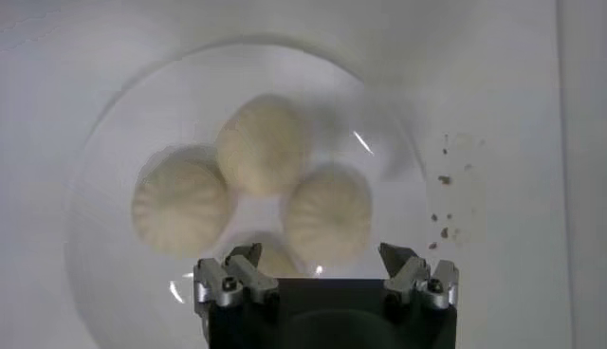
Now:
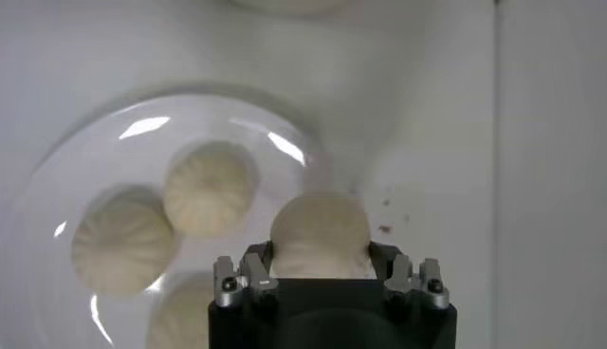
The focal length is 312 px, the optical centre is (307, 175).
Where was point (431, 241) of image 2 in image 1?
[499, 190]
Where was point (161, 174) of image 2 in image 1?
[212, 129]
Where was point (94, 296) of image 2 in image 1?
[157, 257]
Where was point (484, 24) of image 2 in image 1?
out of view
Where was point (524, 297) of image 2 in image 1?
out of view
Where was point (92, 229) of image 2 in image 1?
[149, 188]
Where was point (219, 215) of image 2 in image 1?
[274, 171]
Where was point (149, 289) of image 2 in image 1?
[210, 250]
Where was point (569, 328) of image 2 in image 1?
out of view
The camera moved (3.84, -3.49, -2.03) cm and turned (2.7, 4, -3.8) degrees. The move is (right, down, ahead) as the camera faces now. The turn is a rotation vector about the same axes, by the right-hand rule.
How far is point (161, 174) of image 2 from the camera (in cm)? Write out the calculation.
Match in image 1: (212, 129)
Lens distortion: small
Without the rotation = (212, 129) rotated by (-2.7, -4, 3.8) degrees = (191, 136)
Shift in y = 136 - 174 = -38 px
Pixels from centre = 136 - 175 = -39 px
Depth = (focal length * move down - pixels from centre * move ahead) / shift = (312 * (-3.49) - (-39) * (-2.03)) / (-38) = (-1088.88 - 79.17) / (-38) = -1168.05 / (-38) = 30.7 cm
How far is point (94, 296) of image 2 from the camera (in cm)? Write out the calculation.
Match in image 1: (157, 257)
Lens distortion: small
Without the rotation = (157, 257) rotated by (-2.7, -4, 3.8) degrees = (121, 265)
Shift in y = 265 - 296 = -31 px
Pixels from centre = 265 - 175 = 90 px
Depth = (focal length * move down - pixels from centre * move ahead) / shift = (312 * (-3.49) - 90 * (-2.03)) / (-31) = (-1088.88 - (-182.7)) / (-31) = -906.18 / (-31) = 29.2 cm
